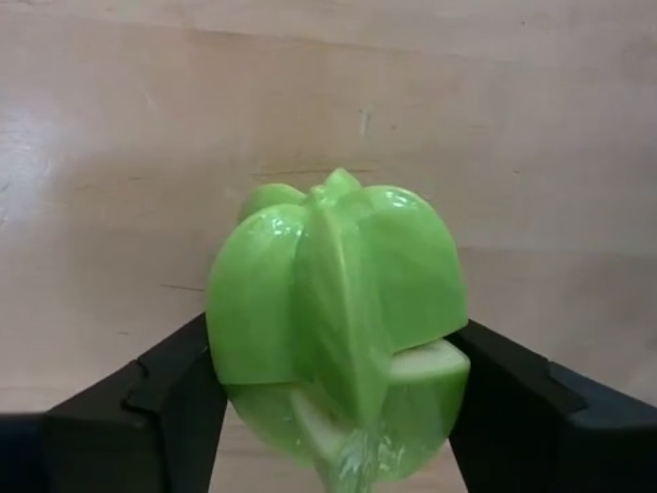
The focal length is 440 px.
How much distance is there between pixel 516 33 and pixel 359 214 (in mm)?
61

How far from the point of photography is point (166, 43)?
0.093 metres

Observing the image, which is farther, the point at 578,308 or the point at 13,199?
the point at 578,308

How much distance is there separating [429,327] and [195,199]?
60mm

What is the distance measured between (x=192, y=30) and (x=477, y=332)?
0.087 m

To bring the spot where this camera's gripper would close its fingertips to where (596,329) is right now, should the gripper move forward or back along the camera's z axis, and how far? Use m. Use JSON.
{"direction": "forward", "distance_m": 0.022}

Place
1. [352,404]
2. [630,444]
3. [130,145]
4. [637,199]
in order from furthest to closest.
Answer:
[637,199] > [130,145] > [352,404] > [630,444]

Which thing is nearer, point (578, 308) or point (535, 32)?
point (535, 32)

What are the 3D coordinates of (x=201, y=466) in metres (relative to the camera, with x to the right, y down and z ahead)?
(-0.023, 0.040, 0.078)

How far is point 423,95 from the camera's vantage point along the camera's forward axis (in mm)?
104

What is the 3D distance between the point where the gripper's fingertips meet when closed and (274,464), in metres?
0.054

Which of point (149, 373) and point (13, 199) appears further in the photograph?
point (13, 199)

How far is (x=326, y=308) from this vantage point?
76 mm

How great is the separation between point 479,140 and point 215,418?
87 mm

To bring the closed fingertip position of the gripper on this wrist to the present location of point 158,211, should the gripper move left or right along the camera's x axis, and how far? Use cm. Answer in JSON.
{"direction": "left", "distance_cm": 4.3}

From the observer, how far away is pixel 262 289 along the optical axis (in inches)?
3.11

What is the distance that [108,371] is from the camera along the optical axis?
11.4 cm

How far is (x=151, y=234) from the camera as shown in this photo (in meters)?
0.104

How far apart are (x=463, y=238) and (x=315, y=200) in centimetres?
5.0

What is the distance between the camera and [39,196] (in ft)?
0.321

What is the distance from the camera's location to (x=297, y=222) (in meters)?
0.082

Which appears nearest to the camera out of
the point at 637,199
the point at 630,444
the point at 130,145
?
the point at 630,444

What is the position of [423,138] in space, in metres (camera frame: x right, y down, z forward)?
(0.022, -0.026, 0.108)

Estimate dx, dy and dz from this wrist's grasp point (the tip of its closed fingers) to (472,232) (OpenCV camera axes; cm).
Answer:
(3.5, -2.4, 0.7)

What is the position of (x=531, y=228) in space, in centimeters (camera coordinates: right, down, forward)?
(5.3, -0.5, 11.9)

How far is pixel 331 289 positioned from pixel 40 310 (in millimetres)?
80

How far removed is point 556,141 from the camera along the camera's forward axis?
0.369 feet
